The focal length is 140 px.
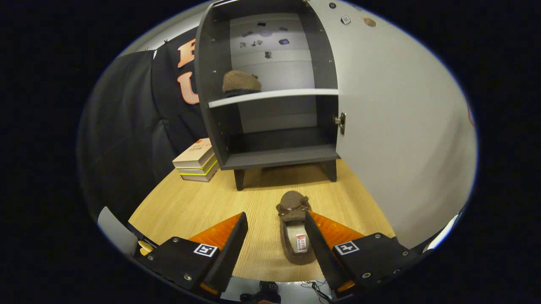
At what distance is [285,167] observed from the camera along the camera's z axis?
0.55m

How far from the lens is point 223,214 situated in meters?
0.36

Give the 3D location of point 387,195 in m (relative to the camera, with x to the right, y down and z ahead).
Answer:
(0.193, 0.075, 0.168)

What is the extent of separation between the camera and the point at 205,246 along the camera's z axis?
0.217 feet

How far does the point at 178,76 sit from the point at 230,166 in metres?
0.91

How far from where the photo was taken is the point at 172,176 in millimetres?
570

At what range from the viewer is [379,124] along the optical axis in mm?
180

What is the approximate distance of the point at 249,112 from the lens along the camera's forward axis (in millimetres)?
589

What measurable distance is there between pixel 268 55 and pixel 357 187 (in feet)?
2.25

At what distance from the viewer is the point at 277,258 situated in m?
0.23

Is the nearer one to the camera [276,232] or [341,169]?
[276,232]

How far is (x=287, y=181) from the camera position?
0.48 m

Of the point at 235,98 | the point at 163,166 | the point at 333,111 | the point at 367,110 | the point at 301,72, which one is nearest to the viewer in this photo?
the point at 367,110

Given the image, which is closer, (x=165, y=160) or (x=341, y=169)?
(x=341, y=169)

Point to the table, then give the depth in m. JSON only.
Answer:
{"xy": [190, 207], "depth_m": 0.389}

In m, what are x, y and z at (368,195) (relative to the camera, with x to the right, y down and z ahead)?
(0.305, 0.140, 0.357)

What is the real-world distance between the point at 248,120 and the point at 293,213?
1.632ft

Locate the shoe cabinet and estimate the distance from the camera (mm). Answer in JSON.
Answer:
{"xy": [270, 122], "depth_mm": 616}

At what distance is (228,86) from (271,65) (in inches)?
11.59
